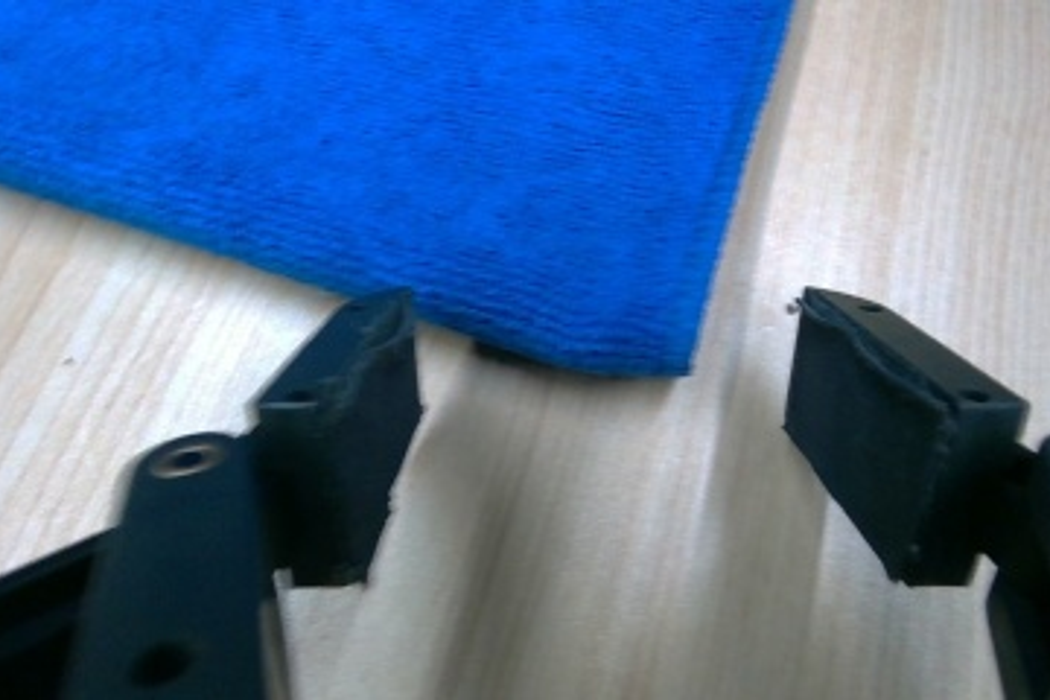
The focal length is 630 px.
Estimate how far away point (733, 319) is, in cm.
11.6
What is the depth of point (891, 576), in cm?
7.5
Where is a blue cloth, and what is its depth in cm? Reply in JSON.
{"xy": [473, 153], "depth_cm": 13.0}
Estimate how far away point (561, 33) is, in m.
0.14
